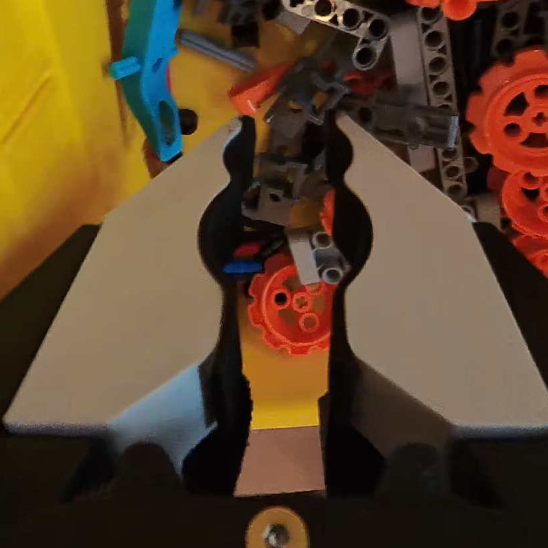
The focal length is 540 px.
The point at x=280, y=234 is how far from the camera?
Around 0.201 m.
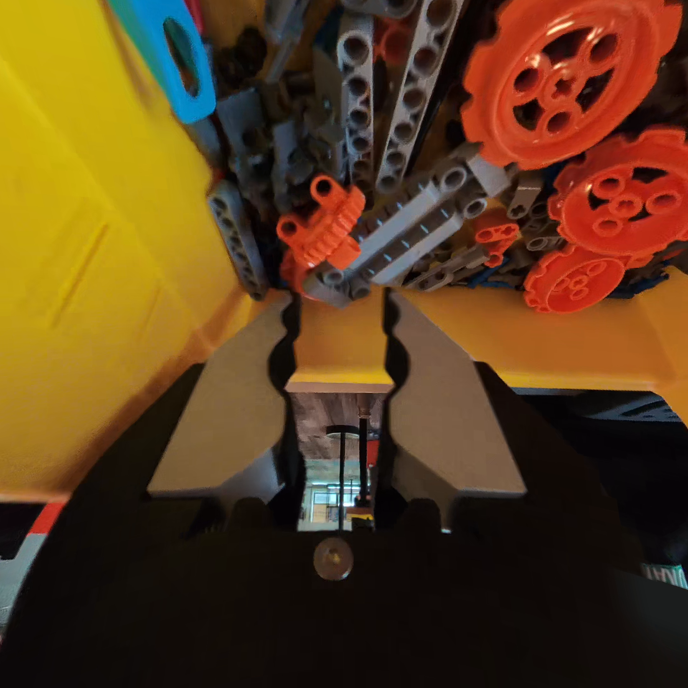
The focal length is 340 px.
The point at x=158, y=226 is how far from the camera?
Around 0.083 m.
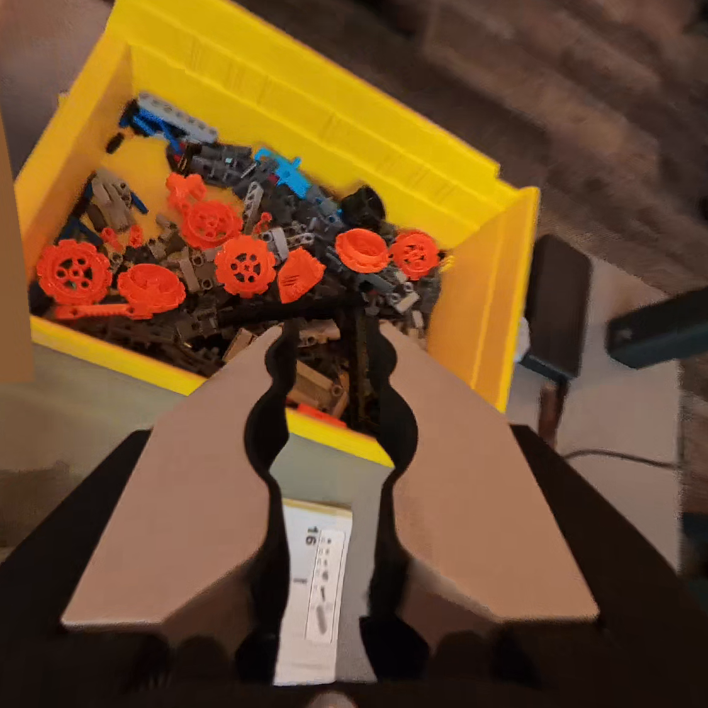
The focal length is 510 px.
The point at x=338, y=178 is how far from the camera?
Around 0.384 m.
